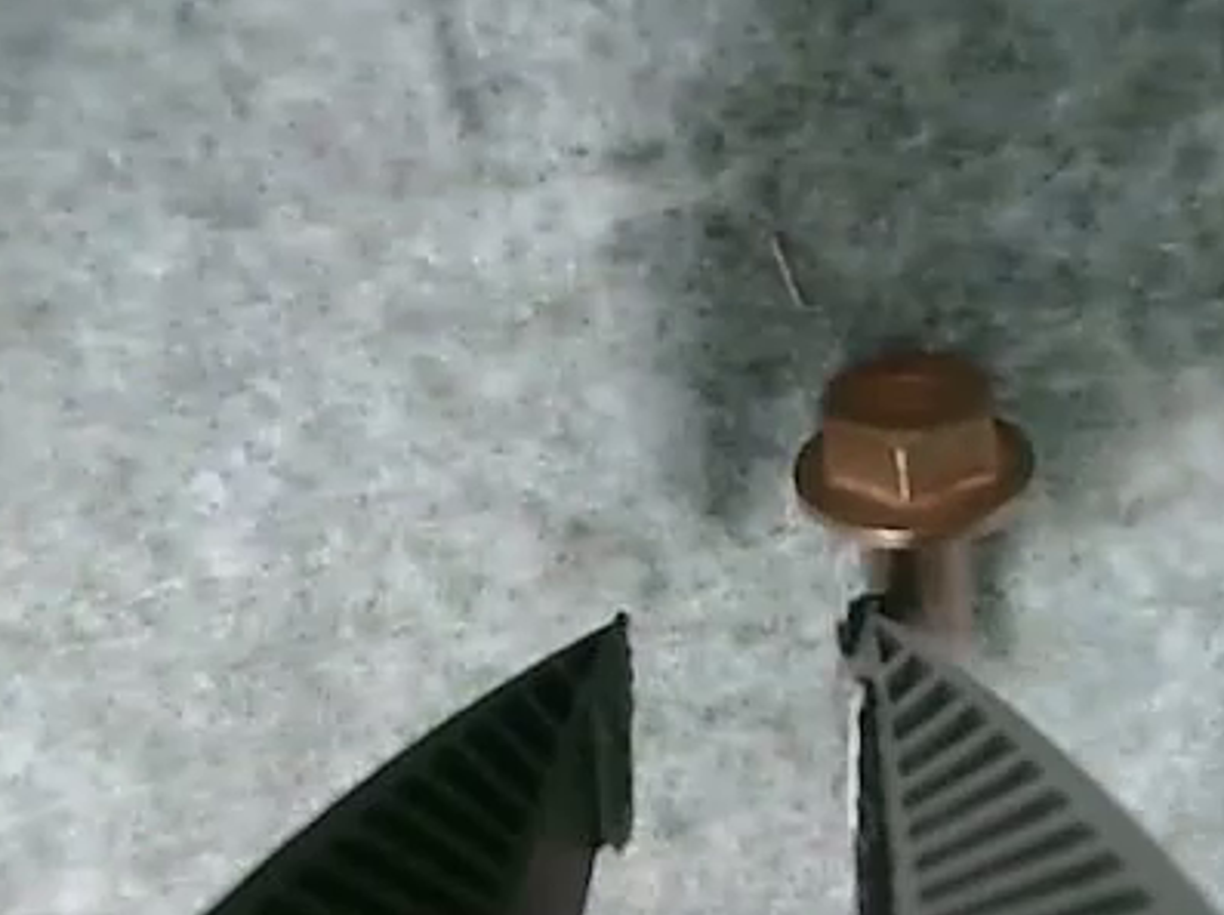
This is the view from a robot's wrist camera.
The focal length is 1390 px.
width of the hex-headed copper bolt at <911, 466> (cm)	2
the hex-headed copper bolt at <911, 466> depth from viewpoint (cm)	12
